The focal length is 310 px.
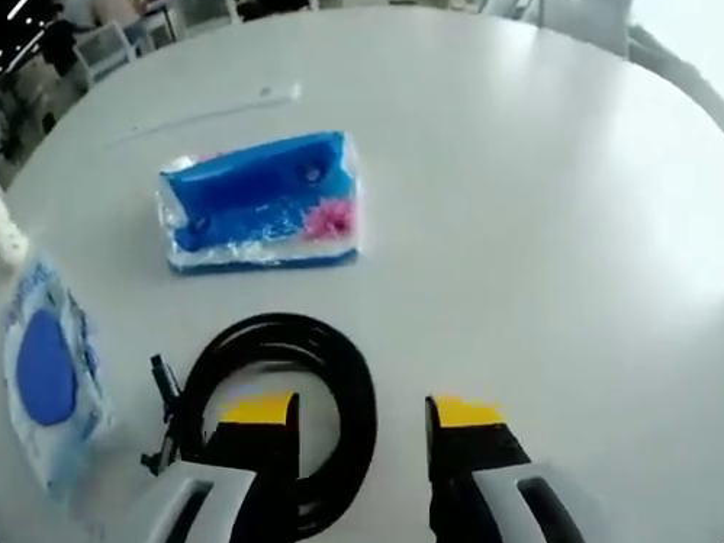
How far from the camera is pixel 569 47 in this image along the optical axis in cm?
50.4

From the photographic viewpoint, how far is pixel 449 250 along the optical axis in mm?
179

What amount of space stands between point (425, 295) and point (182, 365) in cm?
14.2

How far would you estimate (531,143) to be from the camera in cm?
24.0

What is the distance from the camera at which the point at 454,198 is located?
0.20 metres

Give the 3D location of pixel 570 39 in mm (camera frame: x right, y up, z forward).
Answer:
(645, 706, 574)

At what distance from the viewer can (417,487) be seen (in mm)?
114

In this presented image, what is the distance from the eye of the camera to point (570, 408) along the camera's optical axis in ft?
0.41

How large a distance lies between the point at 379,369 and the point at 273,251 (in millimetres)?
92

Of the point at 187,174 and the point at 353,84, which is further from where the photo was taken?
the point at 353,84

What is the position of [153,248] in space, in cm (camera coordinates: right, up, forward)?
(-15.4, 1.6, 18.9)

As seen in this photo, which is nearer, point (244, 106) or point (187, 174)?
point (187, 174)

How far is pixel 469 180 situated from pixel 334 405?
0.18 meters

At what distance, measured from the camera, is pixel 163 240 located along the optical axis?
0.634 feet

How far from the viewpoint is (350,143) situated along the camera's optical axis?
0.779ft

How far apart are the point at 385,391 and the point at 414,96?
28.2cm
